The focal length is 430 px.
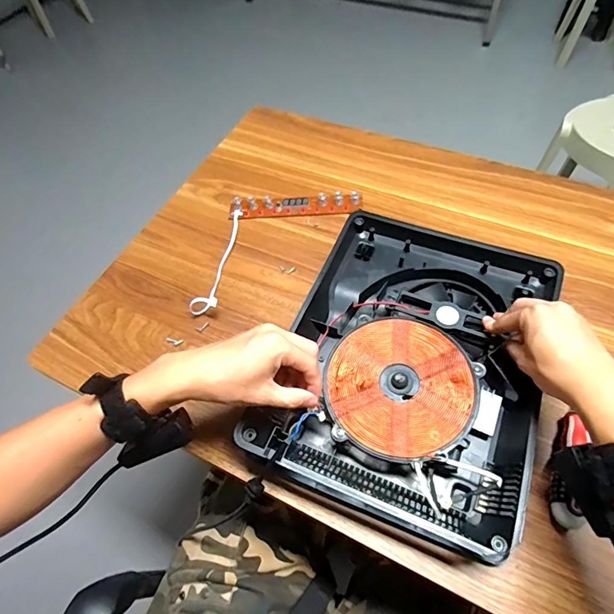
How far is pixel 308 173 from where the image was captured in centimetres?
72.0

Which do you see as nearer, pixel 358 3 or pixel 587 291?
pixel 587 291

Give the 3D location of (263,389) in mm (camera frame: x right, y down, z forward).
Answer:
(-40, 77, 402)

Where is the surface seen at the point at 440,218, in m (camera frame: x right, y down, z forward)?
(0.201, -0.134, 0.643)

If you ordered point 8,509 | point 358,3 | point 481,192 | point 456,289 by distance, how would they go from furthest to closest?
point 358,3
point 481,192
point 456,289
point 8,509

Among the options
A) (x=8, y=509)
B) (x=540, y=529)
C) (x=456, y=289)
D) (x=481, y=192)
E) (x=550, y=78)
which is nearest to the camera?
(x=8, y=509)

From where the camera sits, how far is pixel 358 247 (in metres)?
0.580

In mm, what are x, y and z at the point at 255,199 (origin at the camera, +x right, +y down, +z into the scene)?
(-81, -168, 675)

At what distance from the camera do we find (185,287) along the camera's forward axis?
1.991ft

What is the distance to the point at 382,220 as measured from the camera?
57.0 cm

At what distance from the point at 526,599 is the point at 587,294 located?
1.211 feet

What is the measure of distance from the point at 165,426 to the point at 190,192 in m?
0.427

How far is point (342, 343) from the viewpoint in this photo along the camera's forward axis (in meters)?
0.478

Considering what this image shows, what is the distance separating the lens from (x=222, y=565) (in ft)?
1.890

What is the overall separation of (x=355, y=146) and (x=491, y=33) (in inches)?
84.07

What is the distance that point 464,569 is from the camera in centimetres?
40.6

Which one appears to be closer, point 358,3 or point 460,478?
point 460,478

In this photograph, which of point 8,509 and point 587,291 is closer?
point 8,509

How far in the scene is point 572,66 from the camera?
6.990 ft

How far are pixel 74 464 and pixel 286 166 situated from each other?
1.782 feet

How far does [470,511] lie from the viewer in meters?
0.414

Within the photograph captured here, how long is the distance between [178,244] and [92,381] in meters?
0.324

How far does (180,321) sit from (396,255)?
0.988 ft
